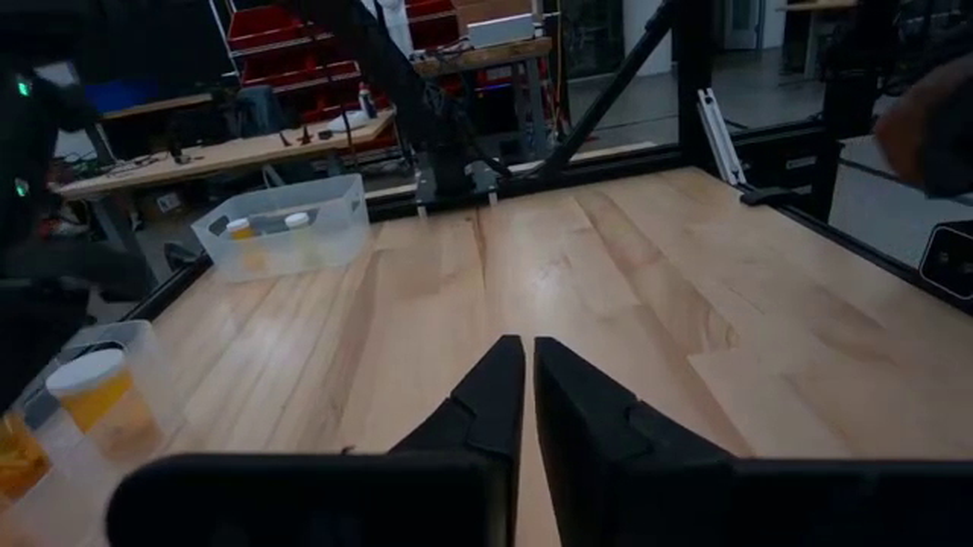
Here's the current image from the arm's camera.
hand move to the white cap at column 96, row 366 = left by 27.6 centimeters, then down by 11.2 centimeters, then forward by 19.0 centimeters
